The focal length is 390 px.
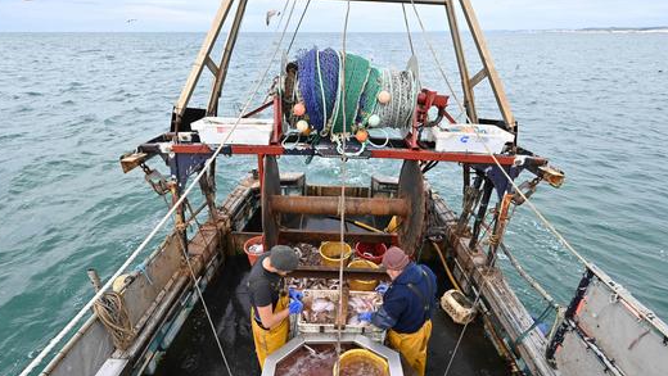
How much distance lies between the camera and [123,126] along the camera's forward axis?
24330 millimetres

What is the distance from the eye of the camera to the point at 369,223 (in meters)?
9.02

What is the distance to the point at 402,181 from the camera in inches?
297

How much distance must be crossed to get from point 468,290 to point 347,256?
6.90 ft

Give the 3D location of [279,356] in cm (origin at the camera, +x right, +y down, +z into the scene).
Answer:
(-50, 153, 356)

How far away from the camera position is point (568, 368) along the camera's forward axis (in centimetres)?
427

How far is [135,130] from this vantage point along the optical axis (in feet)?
76.6

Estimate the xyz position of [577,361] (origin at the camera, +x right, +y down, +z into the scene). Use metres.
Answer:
(2.57, 1.83, 4.12)

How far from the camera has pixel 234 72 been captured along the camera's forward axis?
48495 mm

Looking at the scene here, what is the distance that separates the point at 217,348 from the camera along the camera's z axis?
212 inches

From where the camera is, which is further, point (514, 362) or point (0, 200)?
point (0, 200)

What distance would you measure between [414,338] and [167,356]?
328cm

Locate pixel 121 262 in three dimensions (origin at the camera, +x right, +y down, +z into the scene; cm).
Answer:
(-587, 205, 1081)

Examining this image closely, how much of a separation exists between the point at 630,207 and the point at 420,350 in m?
14.5

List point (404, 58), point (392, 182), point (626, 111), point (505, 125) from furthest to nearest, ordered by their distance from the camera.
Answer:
point (404, 58)
point (626, 111)
point (392, 182)
point (505, 125)

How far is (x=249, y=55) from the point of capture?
258 feet

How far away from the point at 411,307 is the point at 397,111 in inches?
96.5

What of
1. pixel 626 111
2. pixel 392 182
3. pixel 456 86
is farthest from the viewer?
pixel 456 86

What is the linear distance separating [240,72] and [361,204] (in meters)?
46.1

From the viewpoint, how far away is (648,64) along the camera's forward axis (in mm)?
69782

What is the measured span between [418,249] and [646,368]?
136 inches

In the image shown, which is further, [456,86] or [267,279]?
[456,86]

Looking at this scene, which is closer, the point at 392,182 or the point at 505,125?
the point at 505,125
